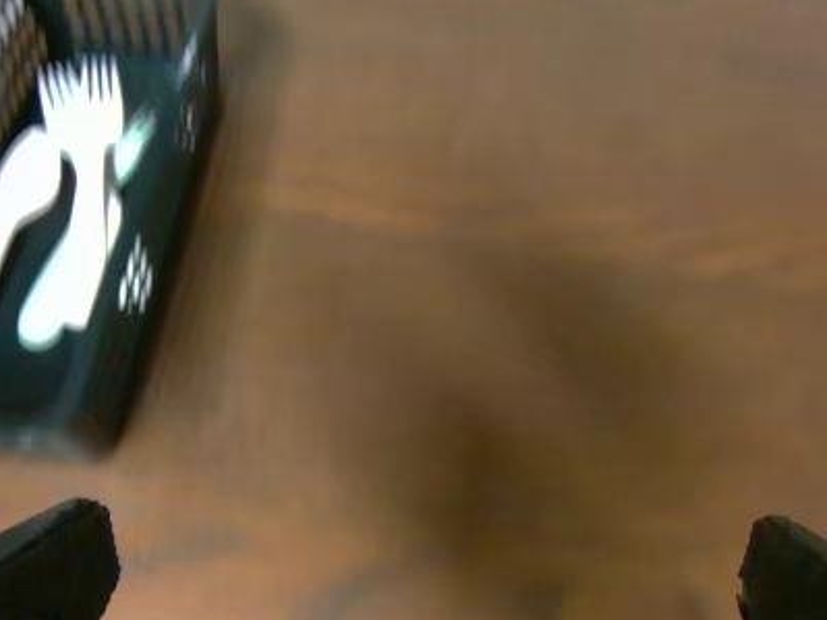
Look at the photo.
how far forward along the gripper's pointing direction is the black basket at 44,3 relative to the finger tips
0.363 m
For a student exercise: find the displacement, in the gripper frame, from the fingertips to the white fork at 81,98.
Left by 0.206 m; up by 0.023 m; forward by 0.343 m
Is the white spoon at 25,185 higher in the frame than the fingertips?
Yes
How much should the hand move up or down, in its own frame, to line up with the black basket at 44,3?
Up by 0.075 m
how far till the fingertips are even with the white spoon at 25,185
0.296 m
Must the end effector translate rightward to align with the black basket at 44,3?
No
